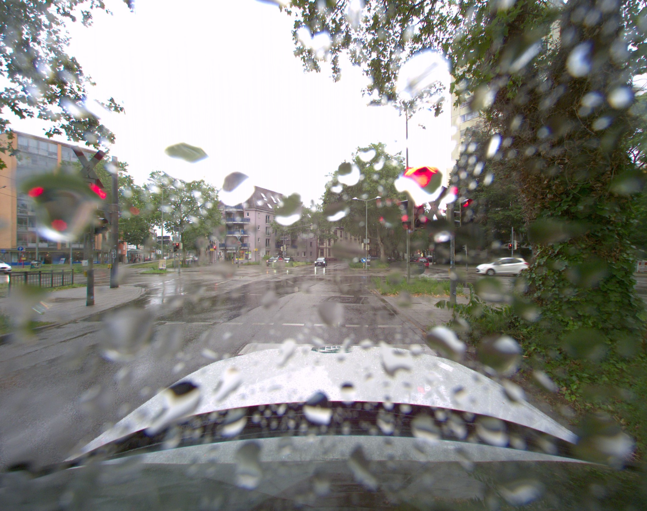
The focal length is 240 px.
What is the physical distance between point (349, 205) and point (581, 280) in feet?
83.2

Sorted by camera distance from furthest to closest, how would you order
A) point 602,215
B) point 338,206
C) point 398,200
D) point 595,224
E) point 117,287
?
point 338,206 → point 595,224 → point 602,215 → point 117,287 → point 398,200

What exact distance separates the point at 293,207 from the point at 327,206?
21.5 metres

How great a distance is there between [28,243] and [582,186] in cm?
7948

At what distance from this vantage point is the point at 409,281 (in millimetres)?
11374

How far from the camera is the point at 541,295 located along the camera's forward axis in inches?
125

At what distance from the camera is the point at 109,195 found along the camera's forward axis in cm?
797

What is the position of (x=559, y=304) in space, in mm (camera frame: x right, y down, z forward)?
(2857, 610, 2991)

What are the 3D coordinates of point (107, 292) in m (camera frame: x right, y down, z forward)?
(-9.63, 1.65, 10.58)

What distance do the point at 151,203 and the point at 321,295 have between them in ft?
104

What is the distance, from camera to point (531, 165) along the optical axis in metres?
3.15

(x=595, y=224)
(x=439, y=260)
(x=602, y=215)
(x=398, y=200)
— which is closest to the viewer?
(x=398, y=200)

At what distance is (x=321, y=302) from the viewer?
25.4ft

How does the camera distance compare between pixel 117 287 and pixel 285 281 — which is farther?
pixel 285 281

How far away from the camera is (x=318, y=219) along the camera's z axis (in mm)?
64244

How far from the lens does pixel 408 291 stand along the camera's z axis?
948 cm

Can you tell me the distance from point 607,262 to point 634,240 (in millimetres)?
17186

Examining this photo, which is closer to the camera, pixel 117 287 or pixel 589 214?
pixel 117 287

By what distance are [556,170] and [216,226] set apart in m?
39.9

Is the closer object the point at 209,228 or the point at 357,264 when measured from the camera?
the point at 357,264

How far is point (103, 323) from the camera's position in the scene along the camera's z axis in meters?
5.57

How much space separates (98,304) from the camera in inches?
305

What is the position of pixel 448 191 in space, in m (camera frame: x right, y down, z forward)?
(3.42, -1.77, 6.88)
